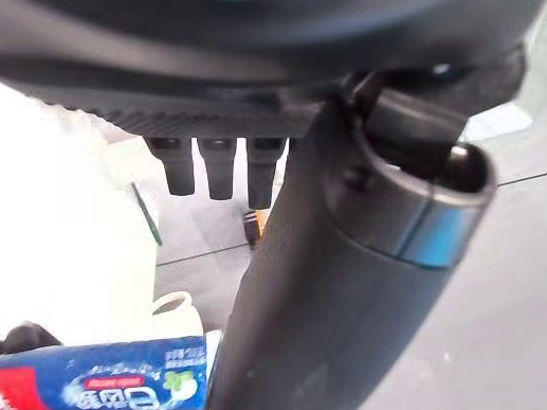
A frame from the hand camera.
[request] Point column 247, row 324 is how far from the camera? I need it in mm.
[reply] About 77 millimeters
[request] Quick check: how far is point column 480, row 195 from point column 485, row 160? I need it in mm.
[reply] About 8 millimeters
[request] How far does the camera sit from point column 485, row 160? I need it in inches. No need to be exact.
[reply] About 2 inches
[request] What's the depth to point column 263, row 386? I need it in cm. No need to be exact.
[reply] About 8 centimeters
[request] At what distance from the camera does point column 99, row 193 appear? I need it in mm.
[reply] About 629 millimeters
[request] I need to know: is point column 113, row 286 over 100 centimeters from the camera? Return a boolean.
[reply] False
